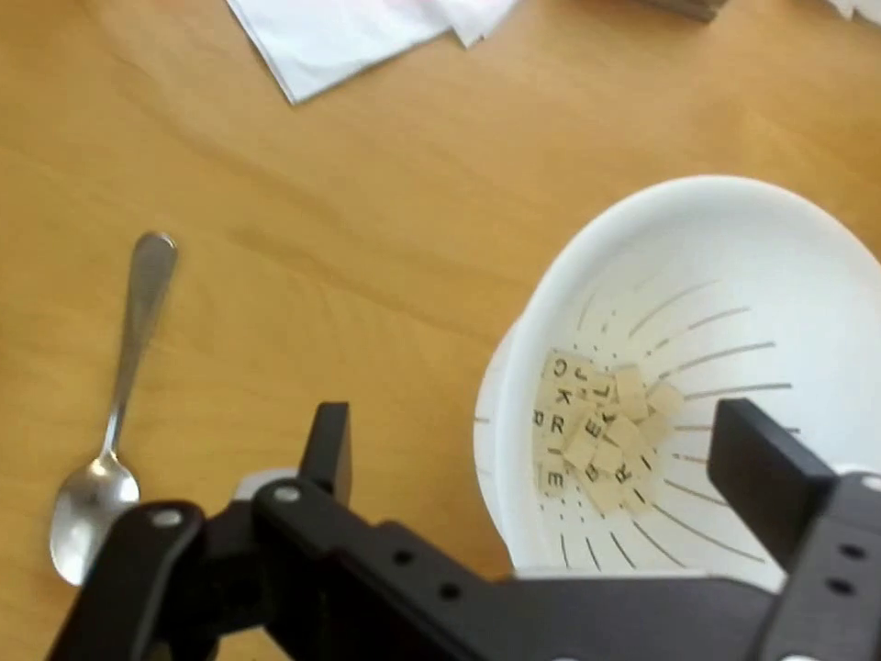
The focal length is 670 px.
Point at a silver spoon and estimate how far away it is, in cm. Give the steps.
Pixel: (100, 487)
Opposite edges: (71, 583), (175, 248)
Apparent span = sqrt((175 - 71)^2 + (583 - 248)^2) = 351 px
Actual span: about 18.7 cm
Distance = focal length * actual span / apparent span = 670 * 18.7 / 351 = 35.7 cm
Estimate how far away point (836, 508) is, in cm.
10.5
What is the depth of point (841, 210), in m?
0.59
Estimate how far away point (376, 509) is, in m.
0.42
